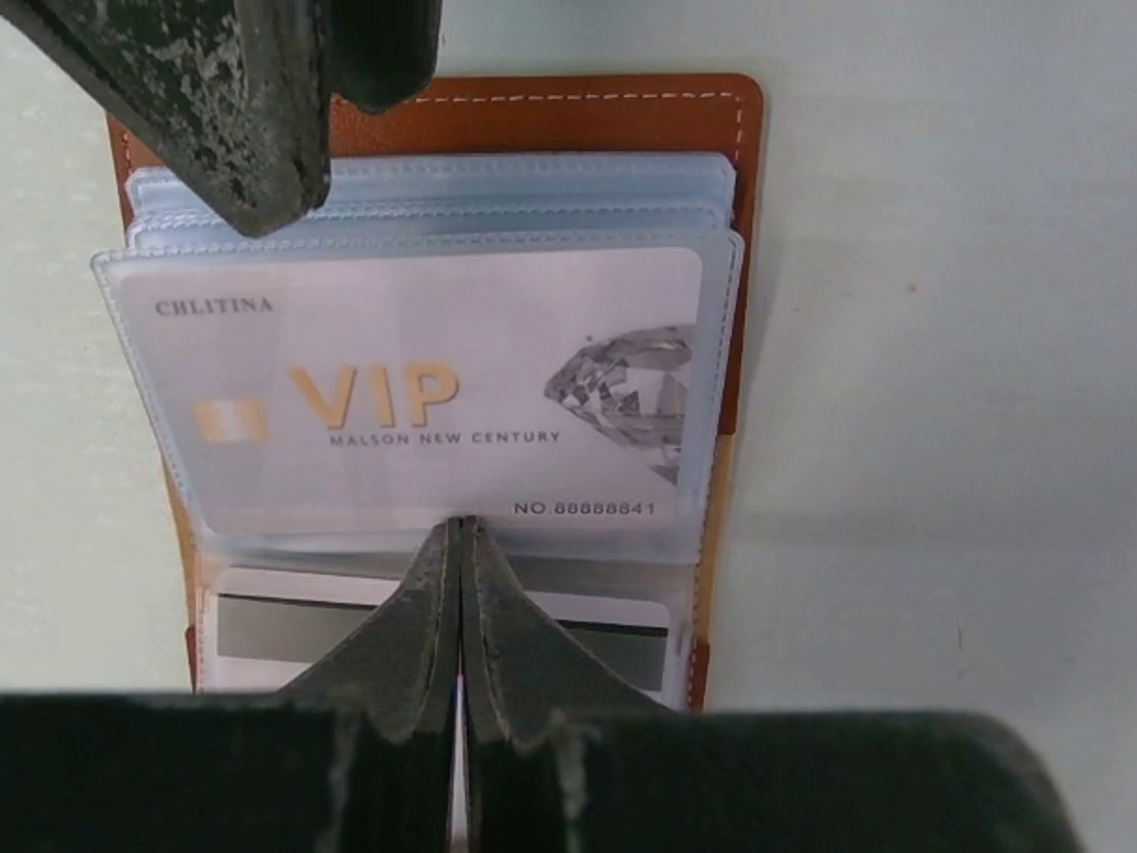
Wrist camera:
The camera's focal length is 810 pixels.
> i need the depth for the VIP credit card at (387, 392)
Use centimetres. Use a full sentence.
Along the camera's viewing axis, the VIP credit card at (387, 392) is 12.8 centimetres out.
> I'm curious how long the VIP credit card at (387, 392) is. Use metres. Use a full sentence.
Measured along its longest side, the VIP credit card at (387, 392) is about 0.091 metres.
